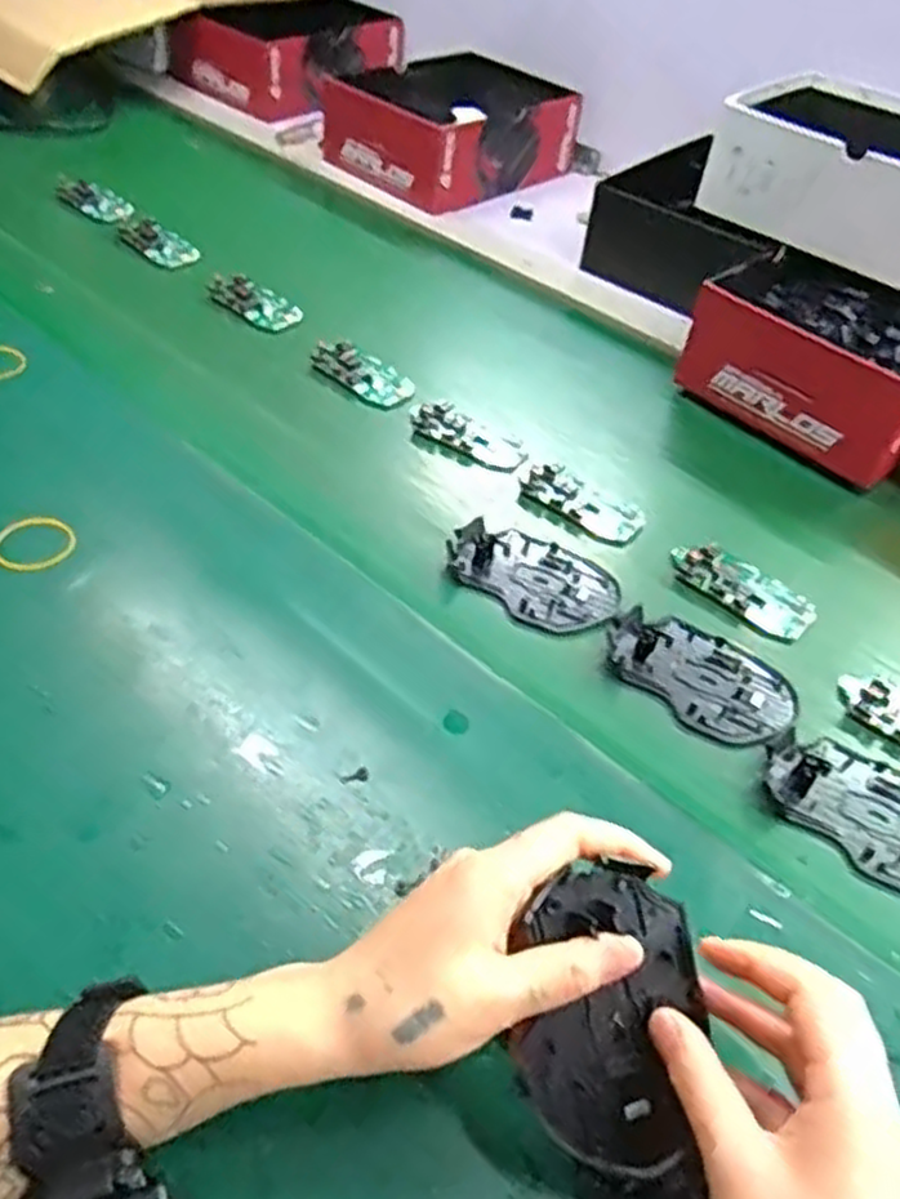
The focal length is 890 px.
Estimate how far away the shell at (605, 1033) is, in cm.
34.5
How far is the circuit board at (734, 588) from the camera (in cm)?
59.7
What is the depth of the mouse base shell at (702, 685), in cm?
54.3
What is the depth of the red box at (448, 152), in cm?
104.1
